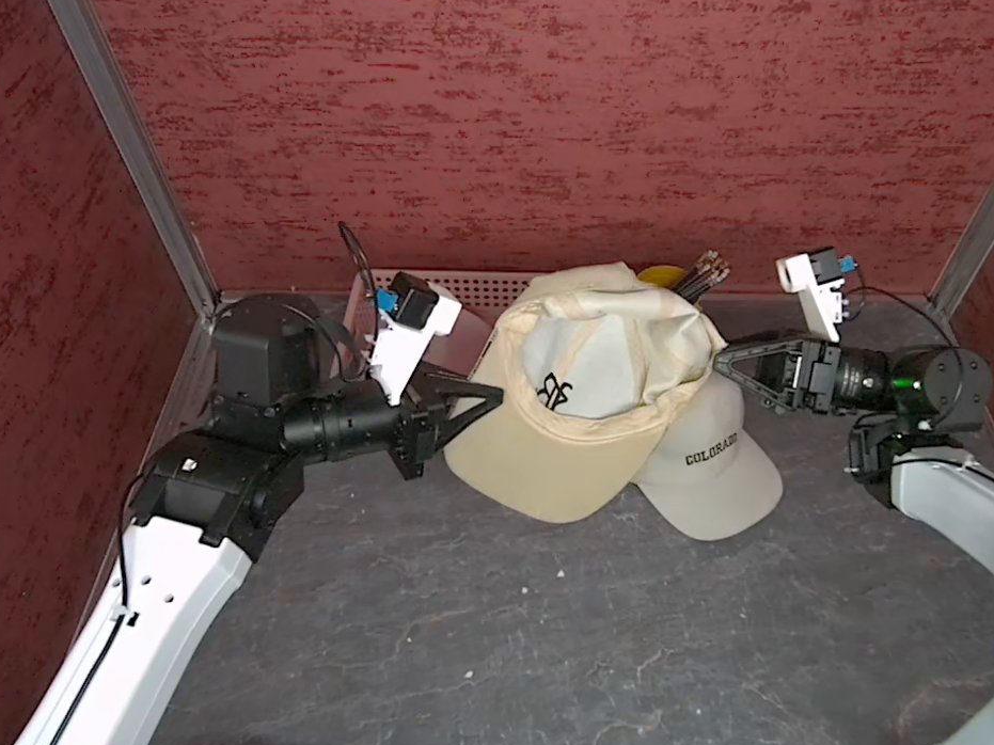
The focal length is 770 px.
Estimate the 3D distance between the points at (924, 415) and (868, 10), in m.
0.541
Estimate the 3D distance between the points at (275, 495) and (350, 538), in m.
0.494
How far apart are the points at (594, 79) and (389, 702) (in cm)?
77.7
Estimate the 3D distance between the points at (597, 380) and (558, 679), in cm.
36.1
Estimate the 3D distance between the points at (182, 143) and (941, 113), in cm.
102.0
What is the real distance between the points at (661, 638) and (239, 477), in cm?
58.1
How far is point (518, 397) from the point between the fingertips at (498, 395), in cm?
2.3
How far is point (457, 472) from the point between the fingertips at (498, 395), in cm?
8.0
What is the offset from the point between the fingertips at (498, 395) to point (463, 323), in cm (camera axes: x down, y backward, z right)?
-5.6, 7.7, -2.1
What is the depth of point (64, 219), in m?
0.909
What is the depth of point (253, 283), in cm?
126.1
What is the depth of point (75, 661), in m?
0.424
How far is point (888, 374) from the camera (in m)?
0.694
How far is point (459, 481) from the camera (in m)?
0.686
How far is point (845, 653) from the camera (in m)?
0.883
